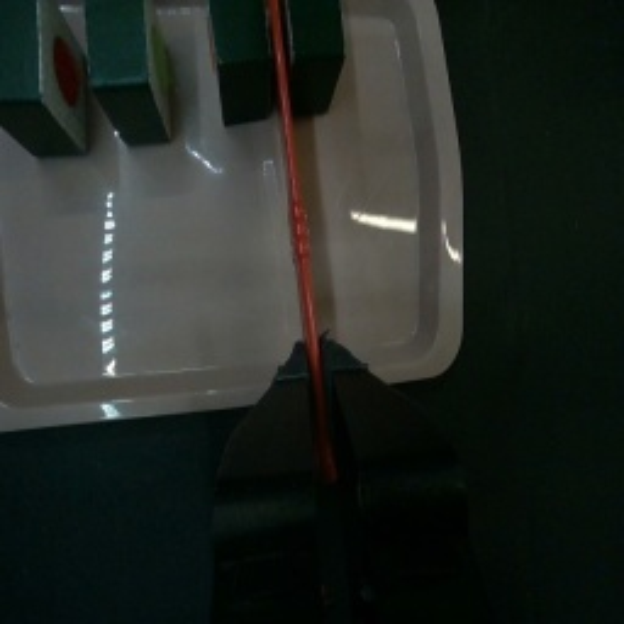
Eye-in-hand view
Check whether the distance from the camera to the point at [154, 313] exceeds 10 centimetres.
yes
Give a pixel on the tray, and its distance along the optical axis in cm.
[366, 296], 16.3 centimetres
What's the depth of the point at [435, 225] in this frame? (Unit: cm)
16.1 centimetres
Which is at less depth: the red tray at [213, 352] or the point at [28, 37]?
I don't see a red tray.
